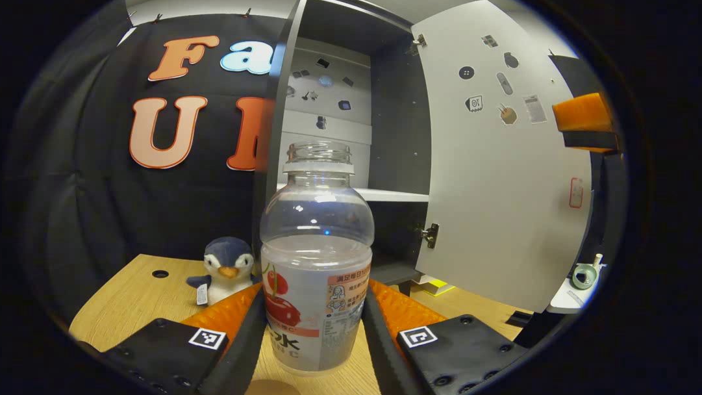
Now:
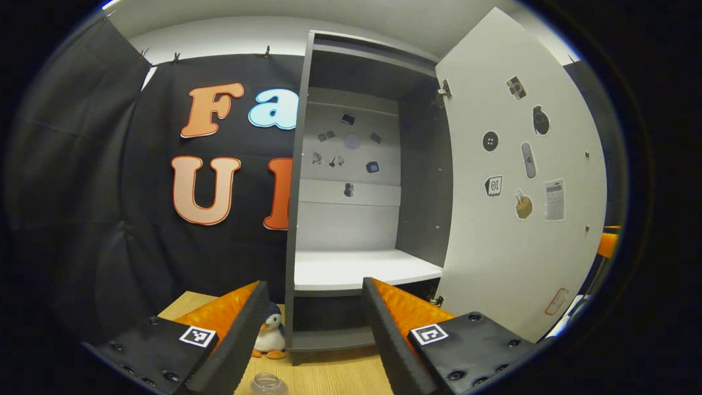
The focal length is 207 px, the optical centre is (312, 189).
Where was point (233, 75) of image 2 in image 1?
[210, 30]
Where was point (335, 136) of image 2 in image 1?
[309, 75]
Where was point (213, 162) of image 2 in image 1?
[179, 101]
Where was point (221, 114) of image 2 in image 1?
[193, 60]
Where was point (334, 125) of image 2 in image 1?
[309, 66]
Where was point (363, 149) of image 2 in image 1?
[336, 88]
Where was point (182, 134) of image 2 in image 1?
[150, 77]
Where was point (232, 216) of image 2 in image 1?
[192, 157]
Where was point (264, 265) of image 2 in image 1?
[225, 213]
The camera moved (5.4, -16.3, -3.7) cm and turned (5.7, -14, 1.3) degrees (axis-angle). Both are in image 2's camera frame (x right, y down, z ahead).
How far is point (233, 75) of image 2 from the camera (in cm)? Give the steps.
Same point in image 1: (210, 30)
Lens distortion: too large to triangulate
Depth by eye ~ 81.2 cm
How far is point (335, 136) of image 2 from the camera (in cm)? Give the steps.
Same point in image 1: (309, 75)
Lens distortion: too large to triangulate
Depth by eye ~ 63.1 cm
